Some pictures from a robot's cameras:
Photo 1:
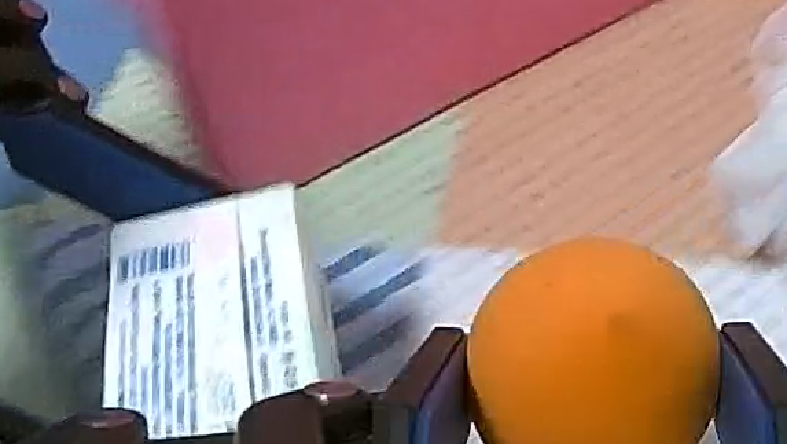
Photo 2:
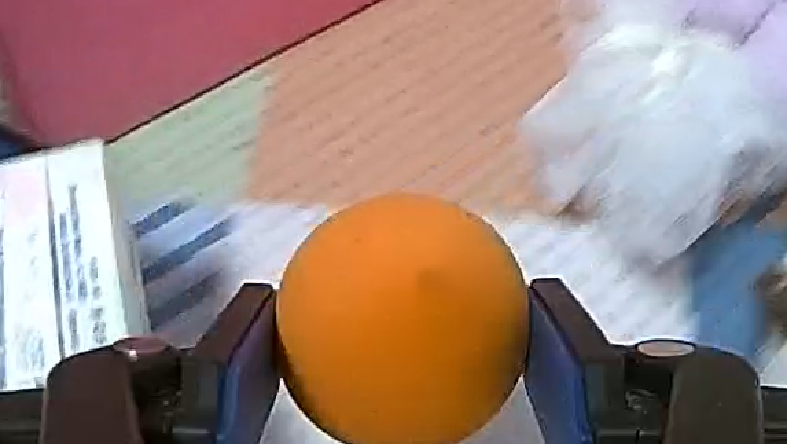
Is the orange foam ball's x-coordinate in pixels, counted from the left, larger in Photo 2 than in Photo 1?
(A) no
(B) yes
A
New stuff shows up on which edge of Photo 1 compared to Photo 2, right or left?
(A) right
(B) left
B
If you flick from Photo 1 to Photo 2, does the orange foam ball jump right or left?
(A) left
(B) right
A
